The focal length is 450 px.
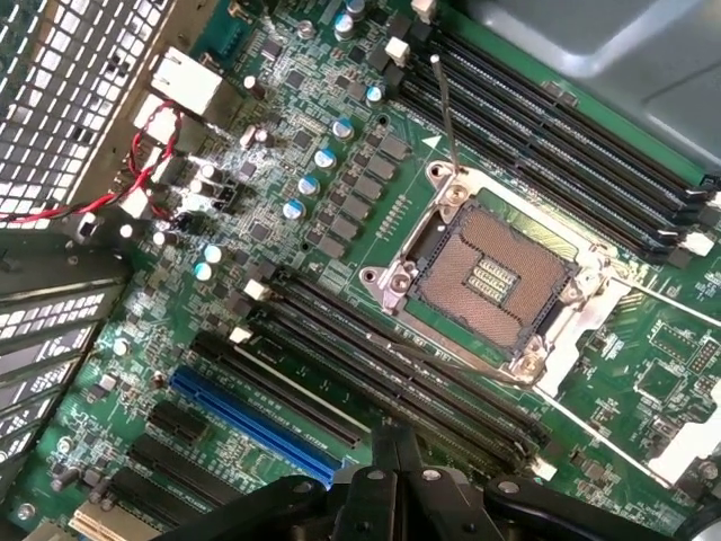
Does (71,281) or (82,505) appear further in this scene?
(82,505)

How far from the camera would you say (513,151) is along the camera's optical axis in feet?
0.646

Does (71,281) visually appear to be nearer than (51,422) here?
Yes

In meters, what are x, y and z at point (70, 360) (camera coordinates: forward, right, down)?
(0.205, -0.135, 0.039)

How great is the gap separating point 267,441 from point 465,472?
0.094 m

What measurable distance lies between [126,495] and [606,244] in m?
0.252

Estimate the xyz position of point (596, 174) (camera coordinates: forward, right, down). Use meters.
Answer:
(0.196, 0.105, -0.045)

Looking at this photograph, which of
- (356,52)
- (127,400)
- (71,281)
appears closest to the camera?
(71,281)

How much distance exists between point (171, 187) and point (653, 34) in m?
0.198

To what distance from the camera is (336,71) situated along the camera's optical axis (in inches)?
7.78

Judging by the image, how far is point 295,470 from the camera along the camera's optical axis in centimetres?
21.6

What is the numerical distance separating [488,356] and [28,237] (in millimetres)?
196

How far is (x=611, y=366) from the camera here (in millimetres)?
204

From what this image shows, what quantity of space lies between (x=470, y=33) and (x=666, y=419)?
19.8cm

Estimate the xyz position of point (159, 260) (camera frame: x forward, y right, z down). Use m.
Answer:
(0.210, -0.095, -0.007)

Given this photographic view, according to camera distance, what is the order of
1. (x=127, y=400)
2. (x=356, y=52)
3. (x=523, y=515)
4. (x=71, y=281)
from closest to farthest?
(x=523, y=515), (x=71, y=281), (x=356, y=52), (x=127, y=400)

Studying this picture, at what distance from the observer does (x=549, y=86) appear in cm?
19.3

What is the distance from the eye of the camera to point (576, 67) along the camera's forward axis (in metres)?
0.186

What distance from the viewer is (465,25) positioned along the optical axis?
0.193 meters

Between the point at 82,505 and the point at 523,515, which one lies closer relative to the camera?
the point at 523,515

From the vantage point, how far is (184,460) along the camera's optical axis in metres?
0.216

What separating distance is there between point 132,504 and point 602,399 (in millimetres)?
235

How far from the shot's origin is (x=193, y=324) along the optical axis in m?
0.212
